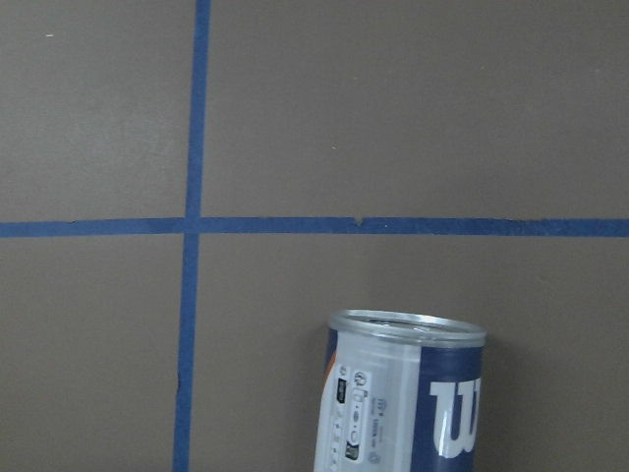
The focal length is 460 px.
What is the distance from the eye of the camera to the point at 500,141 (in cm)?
26.1

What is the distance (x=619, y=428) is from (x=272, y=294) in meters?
0.20

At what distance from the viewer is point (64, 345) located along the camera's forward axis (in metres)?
0.29

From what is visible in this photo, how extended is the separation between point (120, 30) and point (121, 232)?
13.4cm

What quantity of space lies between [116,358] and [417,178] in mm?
212

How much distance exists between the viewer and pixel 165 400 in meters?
0.28

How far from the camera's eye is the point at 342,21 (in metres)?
0.28

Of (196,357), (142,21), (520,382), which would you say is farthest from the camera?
(142,21)

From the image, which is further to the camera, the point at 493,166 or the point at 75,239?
the point at 75,239

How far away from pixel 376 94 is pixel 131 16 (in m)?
0.17

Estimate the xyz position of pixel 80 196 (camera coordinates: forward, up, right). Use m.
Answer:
(0.294, 0.027, -0.151)

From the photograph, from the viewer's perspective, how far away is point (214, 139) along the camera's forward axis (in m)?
0.28

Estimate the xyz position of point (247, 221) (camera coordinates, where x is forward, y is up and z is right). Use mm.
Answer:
(277, 10, -41)

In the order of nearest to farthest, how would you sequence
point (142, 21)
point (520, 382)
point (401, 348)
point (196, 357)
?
point (401, 348) < point (520, 382) < point (196, 357) < point (142, 21)

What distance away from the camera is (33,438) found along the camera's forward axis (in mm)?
284

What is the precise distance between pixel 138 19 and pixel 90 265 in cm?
16.4

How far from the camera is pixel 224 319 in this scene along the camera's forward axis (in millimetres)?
274

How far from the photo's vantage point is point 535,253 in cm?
25.3

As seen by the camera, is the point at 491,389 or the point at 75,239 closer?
the point at 491,389

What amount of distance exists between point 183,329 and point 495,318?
18.2 cm

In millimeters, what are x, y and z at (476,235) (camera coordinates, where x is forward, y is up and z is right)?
(258, 1, 91)

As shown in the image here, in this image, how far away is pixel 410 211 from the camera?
10.39 inches
